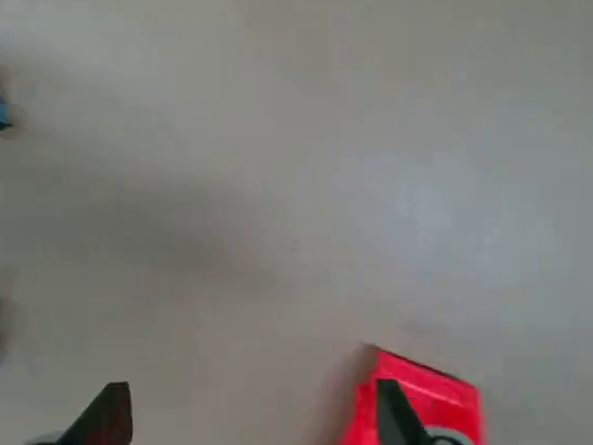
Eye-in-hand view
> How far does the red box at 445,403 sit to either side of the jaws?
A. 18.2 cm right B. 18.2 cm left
A
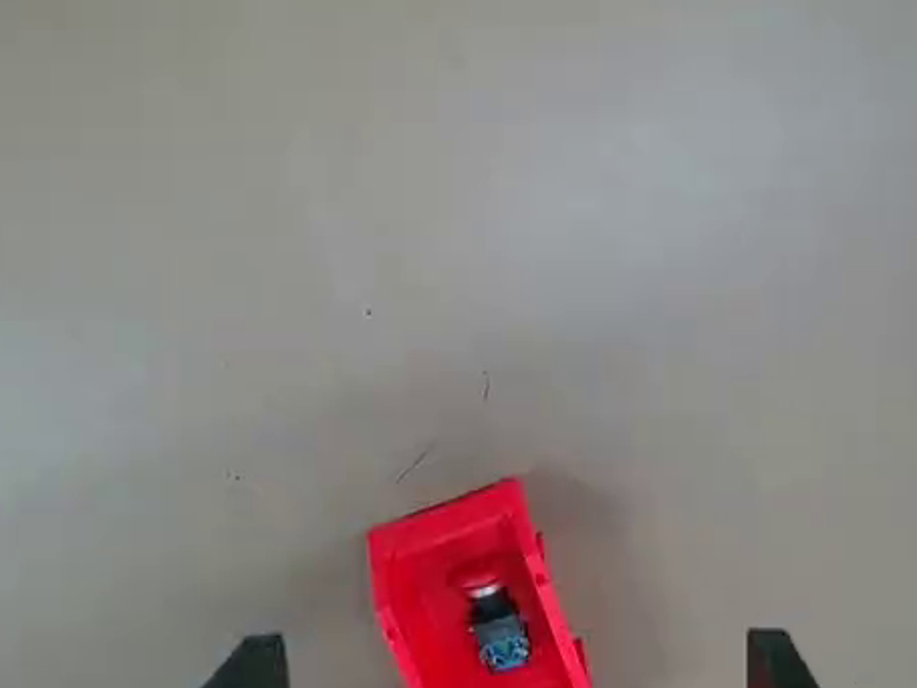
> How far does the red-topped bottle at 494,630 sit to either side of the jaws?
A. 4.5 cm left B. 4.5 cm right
A
